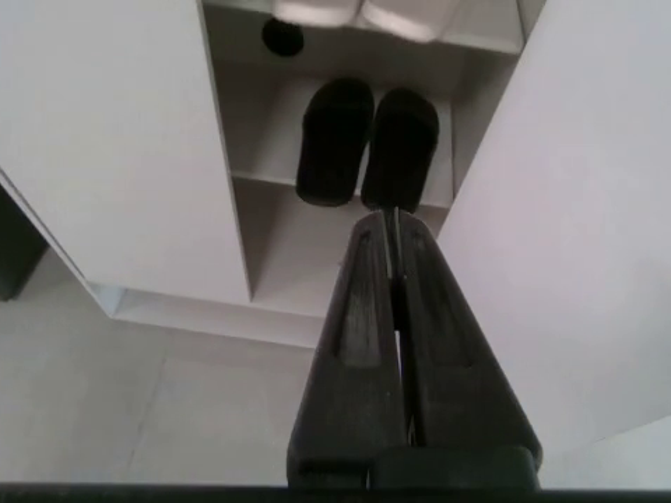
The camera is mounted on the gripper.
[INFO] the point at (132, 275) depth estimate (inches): 29.8
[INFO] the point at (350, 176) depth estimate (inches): 23.9
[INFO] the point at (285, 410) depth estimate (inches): 30.0
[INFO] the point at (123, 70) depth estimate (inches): 17.0
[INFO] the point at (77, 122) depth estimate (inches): 19.4
